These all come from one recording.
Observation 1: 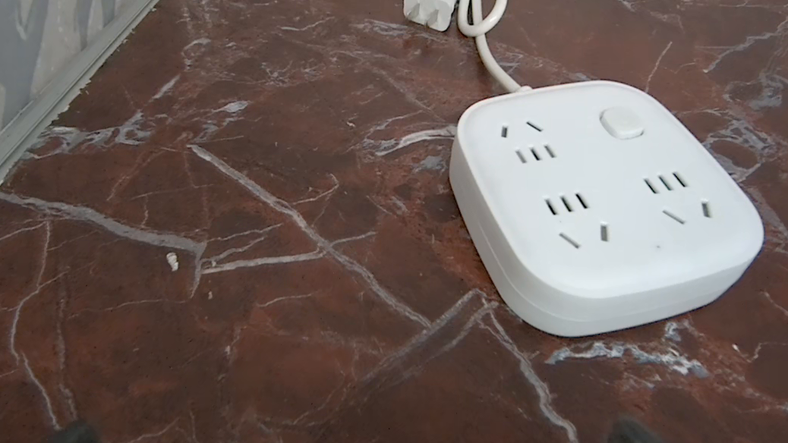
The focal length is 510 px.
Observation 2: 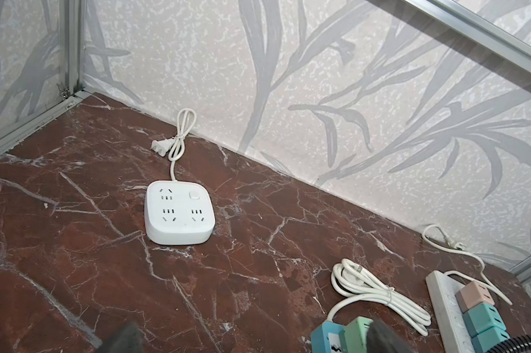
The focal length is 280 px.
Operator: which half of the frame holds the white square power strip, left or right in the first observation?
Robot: right
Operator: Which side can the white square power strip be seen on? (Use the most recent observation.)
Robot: left
